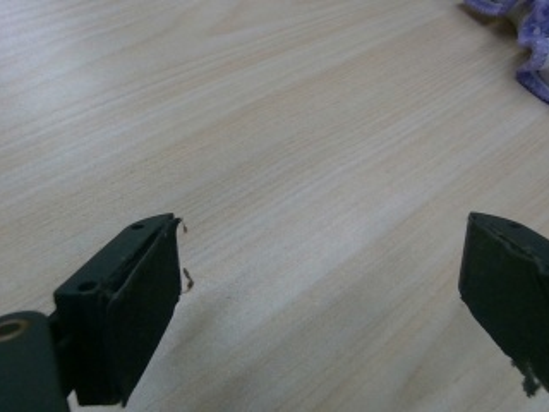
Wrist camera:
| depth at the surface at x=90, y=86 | 16.6cm |
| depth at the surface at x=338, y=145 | 15.6cm |
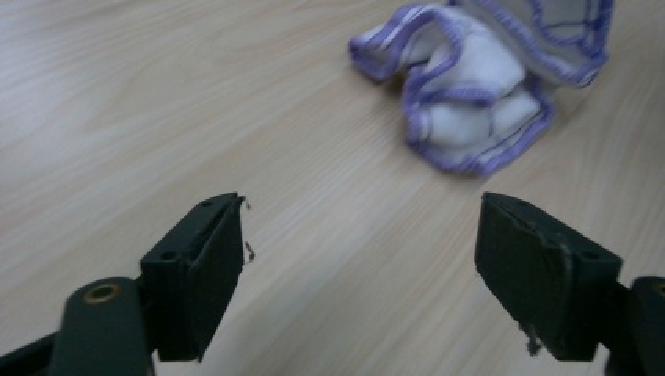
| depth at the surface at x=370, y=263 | 14.3cm |
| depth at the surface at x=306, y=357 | 11.9cm |
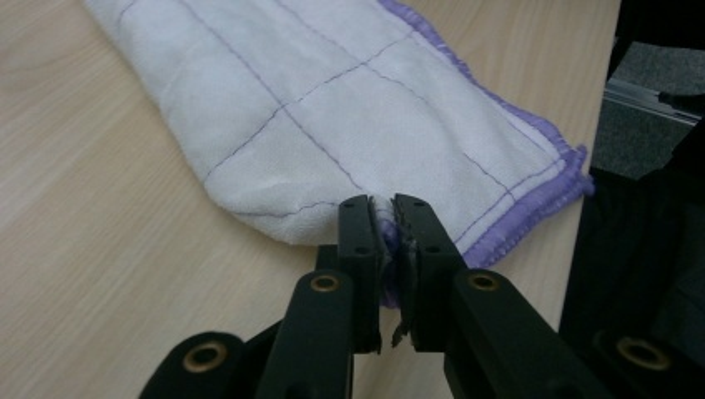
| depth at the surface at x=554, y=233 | 13.7cm |
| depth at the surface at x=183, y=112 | 13.6cm |
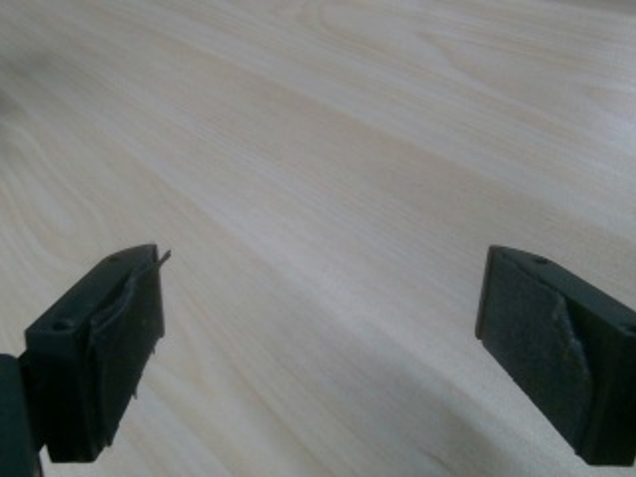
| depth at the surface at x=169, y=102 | 23.4cm |
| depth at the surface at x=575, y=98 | 18.4cm |
